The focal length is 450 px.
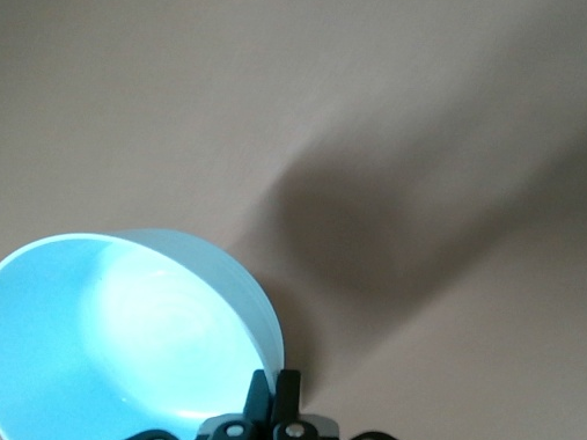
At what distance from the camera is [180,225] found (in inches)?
12.42

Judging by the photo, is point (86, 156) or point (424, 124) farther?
point (86, 156)

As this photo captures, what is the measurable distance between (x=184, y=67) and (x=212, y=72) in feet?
0.064

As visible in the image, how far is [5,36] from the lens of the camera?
0.324 m

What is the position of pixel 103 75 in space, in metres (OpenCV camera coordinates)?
(-0.127, -0.097, 0.306)

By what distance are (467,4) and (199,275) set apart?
0.195 meters

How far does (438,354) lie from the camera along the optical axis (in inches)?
10.95

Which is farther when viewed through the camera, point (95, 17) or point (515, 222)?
point (95, 17)

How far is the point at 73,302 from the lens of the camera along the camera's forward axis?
0.195 metres

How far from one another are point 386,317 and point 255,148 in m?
0.136

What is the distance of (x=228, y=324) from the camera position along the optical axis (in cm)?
19.4

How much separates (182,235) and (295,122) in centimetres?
12.8

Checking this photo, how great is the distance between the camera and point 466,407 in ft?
0.919

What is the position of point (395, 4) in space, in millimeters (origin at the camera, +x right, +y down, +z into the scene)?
(54, -115, 240)

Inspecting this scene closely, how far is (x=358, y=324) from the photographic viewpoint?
0.955ft

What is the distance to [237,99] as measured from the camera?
280 mm

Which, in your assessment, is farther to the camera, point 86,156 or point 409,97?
point 86,156

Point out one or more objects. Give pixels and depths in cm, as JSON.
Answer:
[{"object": "blue bowl", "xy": [98, 350], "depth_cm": 20.3}]
